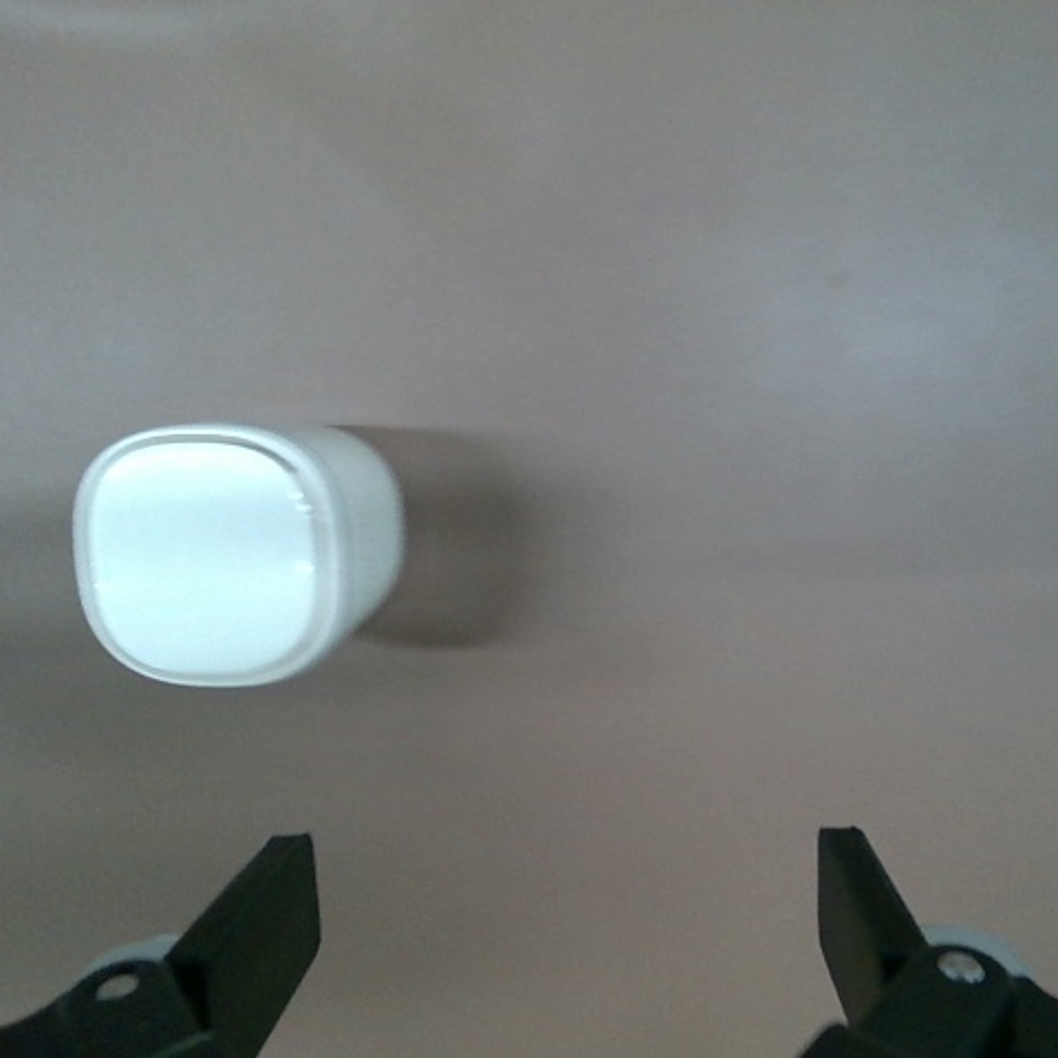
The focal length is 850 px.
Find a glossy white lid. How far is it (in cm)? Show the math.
Pixel: (206, 523)
Edge pixels: (78, 556), (340, 556)
Apparent span = 340 - 78 = 262 px
True span ≈ 12.8 cm
Depth = focal length · true span / apparent span = 850 · 12.8 / 262 = 41.5 cm
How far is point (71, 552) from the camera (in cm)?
55.5
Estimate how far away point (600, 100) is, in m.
0.496
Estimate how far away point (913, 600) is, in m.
0.539
